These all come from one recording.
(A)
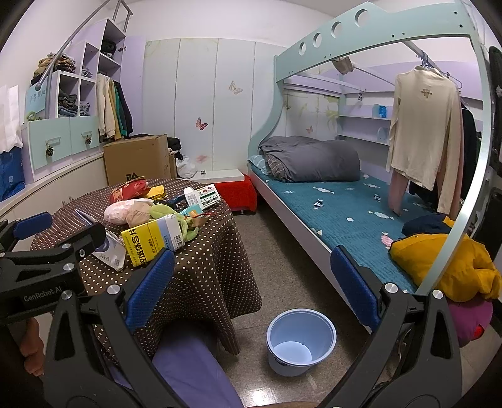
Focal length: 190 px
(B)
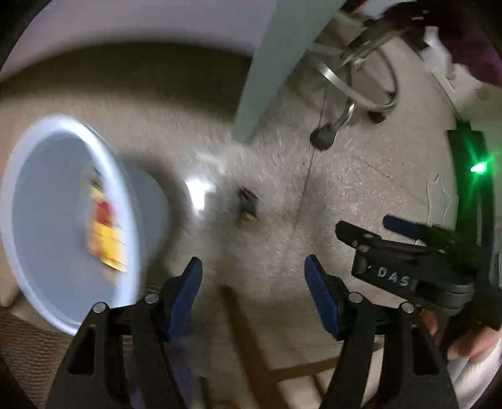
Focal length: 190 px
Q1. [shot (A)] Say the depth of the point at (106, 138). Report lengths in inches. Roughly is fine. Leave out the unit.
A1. 45

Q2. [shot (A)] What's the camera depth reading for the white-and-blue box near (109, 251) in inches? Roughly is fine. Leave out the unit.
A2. 9

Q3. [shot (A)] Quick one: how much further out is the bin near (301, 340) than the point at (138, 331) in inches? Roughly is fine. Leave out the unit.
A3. 17

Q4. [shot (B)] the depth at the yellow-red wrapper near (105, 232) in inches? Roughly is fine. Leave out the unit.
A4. 10

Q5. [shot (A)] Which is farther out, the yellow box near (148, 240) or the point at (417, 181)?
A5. point at (417, 181)

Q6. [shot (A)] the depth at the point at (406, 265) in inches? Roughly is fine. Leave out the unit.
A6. 19

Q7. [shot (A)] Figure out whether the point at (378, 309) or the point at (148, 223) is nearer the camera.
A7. point at (378, 309)

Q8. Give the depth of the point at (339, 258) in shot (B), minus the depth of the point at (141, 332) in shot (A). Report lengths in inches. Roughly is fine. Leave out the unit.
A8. 10

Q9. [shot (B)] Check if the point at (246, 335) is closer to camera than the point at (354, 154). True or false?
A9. True.

